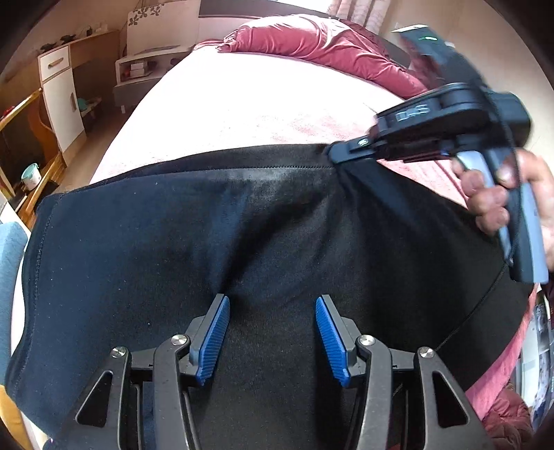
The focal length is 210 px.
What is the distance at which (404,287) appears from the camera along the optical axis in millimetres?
153

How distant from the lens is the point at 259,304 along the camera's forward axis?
0.135m

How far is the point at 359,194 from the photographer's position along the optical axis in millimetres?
199

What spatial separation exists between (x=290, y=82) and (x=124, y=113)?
149.0cm

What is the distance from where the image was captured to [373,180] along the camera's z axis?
0.697ft

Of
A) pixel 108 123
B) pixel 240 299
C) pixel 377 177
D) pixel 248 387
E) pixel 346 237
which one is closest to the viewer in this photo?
pixel 248 387

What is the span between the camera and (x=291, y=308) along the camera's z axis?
136 mm

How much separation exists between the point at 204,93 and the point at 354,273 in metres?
0.369

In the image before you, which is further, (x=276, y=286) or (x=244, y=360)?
(x=276, y=286)

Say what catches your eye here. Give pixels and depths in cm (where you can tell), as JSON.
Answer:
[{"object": "low shelf", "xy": [149, 66]}, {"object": "black pants", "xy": [194, 235], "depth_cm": 14.7}, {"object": "pink bed", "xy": [249, 93], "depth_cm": 31.0}, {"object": "crumpled pink duvet", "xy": [322, 45]}]

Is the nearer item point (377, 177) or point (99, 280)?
point (99, 280)

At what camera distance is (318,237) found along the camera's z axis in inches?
6.54

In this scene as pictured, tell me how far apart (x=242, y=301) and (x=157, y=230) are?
8.2 cm

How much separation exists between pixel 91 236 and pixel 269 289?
0.511 ft

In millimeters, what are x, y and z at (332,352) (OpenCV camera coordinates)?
(27, 49, 84)

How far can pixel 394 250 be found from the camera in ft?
0.562

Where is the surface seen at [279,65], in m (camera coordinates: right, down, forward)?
(0.023, -0.573, 0.517)

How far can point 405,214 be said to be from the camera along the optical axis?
19.3 cm
